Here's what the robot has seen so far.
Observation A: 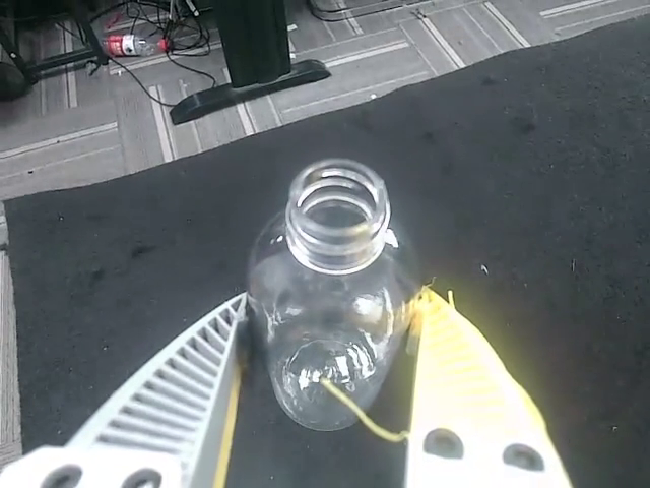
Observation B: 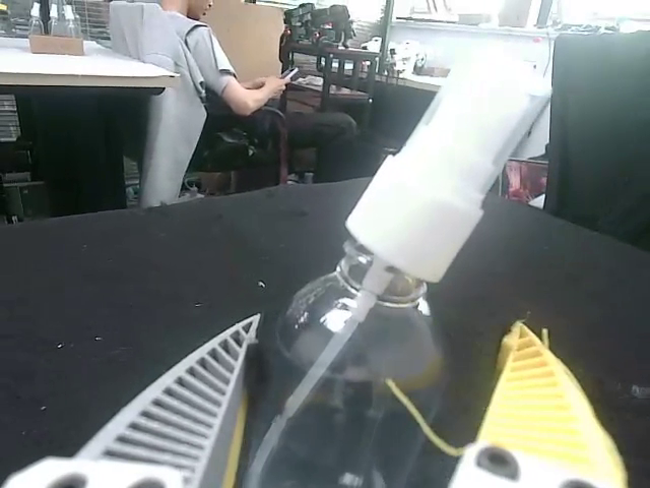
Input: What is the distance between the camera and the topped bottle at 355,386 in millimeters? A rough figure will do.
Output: 100 mm.
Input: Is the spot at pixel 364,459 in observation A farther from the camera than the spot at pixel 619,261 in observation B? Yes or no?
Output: No.
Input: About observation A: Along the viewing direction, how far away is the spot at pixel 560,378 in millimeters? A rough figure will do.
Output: 230 mm.
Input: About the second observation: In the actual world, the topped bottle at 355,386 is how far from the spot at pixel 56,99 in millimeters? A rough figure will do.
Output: 1164 mm.
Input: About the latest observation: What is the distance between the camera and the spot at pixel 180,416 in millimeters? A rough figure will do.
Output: 89 mm.
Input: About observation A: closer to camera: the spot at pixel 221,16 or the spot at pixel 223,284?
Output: The spot at pixel 223,284.
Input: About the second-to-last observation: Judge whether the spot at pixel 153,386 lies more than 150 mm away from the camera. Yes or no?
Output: No.
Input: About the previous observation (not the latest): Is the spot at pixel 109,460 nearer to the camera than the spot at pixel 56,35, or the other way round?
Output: The spot at pixel 109,460.
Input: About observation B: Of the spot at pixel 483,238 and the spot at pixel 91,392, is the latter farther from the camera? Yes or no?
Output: No.
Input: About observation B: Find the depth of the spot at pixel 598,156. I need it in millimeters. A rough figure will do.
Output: 596 mm.
